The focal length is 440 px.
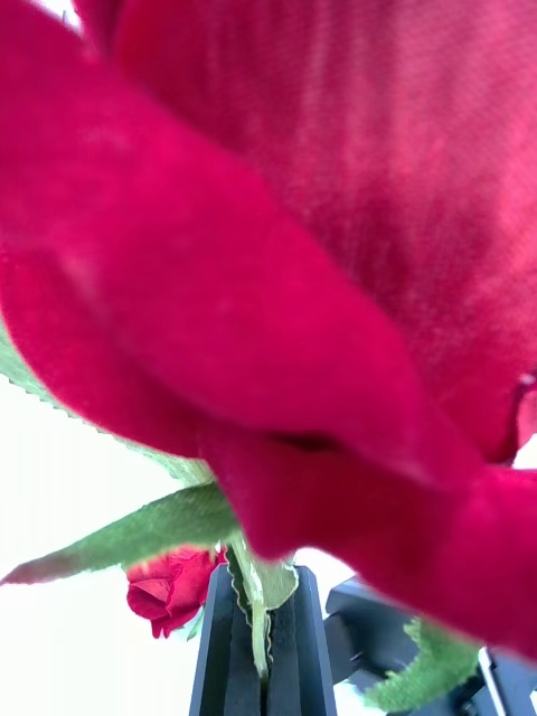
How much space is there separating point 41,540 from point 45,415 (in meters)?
0.14

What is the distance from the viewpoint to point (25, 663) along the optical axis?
291mm

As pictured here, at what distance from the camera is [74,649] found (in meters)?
0.31

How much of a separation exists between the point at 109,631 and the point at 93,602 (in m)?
0.03

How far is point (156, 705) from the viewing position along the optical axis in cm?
29.9

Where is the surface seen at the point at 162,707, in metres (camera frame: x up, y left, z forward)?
(-0.242, 0.071, 0.299)

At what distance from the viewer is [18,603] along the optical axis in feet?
1.04

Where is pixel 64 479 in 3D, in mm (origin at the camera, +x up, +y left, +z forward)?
(-113, 188, 406)

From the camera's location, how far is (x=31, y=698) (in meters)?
0.28

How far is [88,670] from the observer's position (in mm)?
301

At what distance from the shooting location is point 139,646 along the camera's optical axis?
1.058 feet

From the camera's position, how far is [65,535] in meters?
0.36

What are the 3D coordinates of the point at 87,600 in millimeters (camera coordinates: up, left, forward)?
(-186, 137, 334)

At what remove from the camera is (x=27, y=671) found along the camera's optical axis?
0.29 metres
